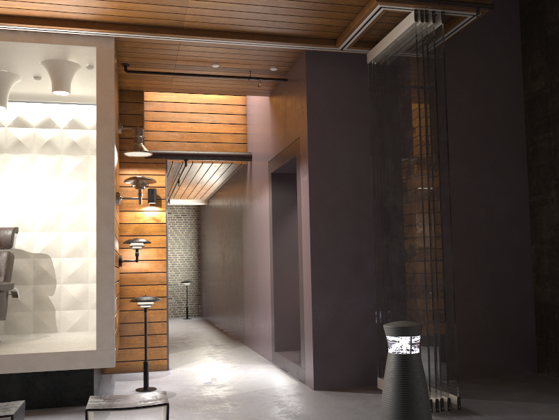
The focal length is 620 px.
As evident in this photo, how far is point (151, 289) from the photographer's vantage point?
6.68m

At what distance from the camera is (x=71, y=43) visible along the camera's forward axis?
5048mm

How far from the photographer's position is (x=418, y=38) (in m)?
4.69

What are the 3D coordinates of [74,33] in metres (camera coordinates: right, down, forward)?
(-1.65, -1.42, 5.00)

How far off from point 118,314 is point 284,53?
2.97 metres

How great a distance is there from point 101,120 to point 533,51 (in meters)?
4.14

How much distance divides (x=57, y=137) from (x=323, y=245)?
3.13 metres

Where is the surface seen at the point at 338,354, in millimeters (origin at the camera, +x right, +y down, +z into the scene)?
(528, 1288, 5462)

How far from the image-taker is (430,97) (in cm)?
469

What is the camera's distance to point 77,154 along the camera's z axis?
6.60m

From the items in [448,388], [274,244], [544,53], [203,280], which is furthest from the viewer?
[203,280]

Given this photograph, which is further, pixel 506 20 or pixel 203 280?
pixel 203 280

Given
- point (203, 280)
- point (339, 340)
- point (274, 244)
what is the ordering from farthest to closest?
point (203, 280) > point (274, 244) > point (339, 340)

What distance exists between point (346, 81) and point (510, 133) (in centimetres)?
175

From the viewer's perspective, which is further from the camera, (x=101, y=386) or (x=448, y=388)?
(x=101, y=386)

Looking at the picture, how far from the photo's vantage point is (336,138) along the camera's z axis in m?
5.65

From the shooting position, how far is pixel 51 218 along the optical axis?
646cm

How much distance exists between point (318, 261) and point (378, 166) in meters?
1.00

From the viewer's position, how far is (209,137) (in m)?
8.42

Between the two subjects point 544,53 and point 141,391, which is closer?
point 141,391

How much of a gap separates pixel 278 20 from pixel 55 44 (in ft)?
5.94

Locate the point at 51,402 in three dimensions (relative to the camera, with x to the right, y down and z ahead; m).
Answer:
(-1.83, 1.55, 4.93)

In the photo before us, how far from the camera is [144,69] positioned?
6.14 m
